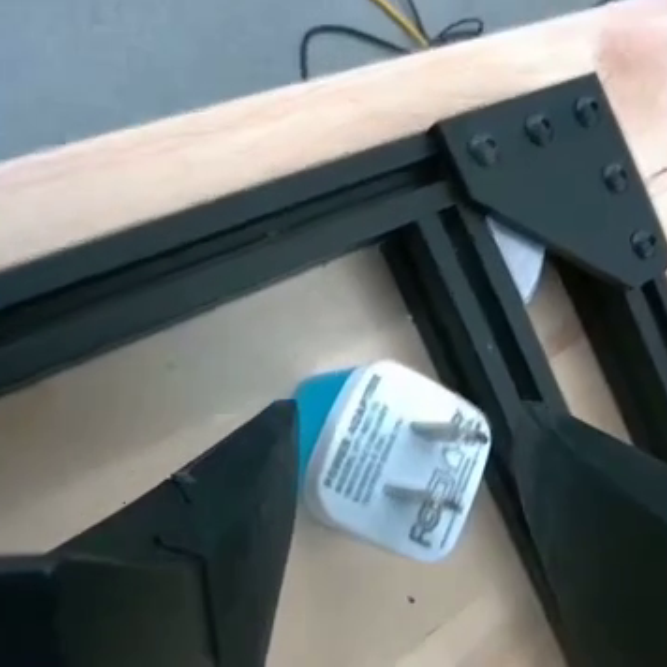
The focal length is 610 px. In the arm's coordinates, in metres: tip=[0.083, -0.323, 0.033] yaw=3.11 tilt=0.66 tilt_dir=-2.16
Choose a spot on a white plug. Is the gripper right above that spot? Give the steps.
White plug: pixel (388, 465)
Going straight down, the gripper lands at: (421, 431)
Error right in the image ≈ -0.006 m
Error up in the image ≈ -0.005 m
Image right, in the arm's axes = (cos(yaw), sin(yaw)) = (cos(3.11), sin(3.11)) = (-1.000, 0.032)
Image up, in the arm's axes = (-sin(yaw), cos(yaw)) = (-0.032, -1.000)
Move = error right · image right + error up · image up = -0.006 · (-1.000, 0.032) + (-0.005) · (-0.032, -1.000) = (0.006, 0.005) m
New position = tip + move = (0.083, -0.323) + (0.006, 0.005) = (0.089, -0.318) m
Distance to move = √(0.006² + 0.005²) = 0.008 m
Lined up (within 0.02 m)? 0.008 < 0.02, so yes
